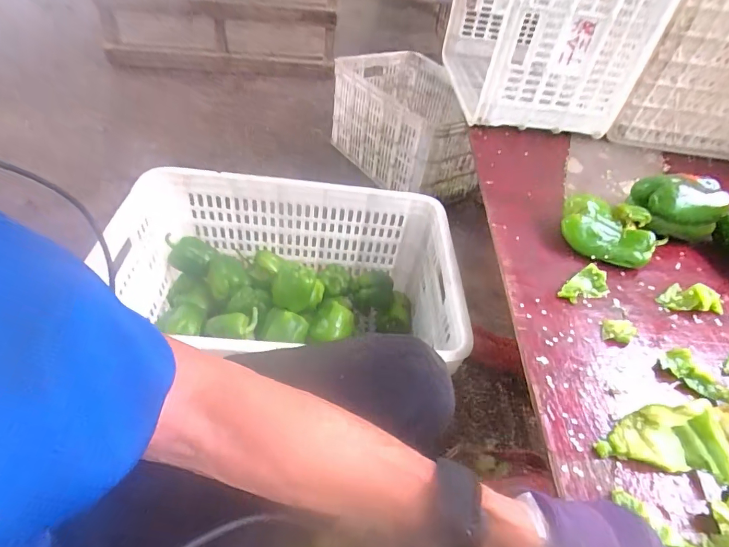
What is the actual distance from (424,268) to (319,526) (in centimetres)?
56.5

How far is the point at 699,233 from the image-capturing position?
2.058 ft

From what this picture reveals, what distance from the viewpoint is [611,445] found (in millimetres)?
375

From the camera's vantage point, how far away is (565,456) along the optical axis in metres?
0.375

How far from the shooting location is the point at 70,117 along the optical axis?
1.694 meters

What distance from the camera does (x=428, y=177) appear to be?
1.246 metres

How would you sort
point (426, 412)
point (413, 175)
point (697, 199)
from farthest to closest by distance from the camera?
point (413, 175) > point (697, 199) > point (426, 412)

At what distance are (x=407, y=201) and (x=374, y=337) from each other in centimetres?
44.7

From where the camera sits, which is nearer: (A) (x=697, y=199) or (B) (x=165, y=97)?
(A) (x=697, y=199)

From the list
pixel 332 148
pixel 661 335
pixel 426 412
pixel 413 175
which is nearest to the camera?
pixel 426 412

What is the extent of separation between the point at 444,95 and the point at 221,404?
1473 millimetres

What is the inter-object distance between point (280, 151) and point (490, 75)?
91.2cm

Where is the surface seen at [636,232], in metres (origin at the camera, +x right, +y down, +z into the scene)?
(0.380, -0.057, 0.581)

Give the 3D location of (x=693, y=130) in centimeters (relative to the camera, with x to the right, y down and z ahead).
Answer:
(68.2, -29.7, 86.3)

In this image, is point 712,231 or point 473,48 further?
point 473,48

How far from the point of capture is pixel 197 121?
148.9 cm

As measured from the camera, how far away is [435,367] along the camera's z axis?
1.074 feet

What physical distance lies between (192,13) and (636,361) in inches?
75.08

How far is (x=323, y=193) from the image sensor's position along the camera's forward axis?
74.8 cm

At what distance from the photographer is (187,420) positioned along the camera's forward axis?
22.9 cm

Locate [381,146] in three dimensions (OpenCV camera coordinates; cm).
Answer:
(5.0, -38.5, 124.7)

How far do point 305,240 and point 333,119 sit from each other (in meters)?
0.662

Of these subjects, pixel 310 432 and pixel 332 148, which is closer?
pixel 310 432
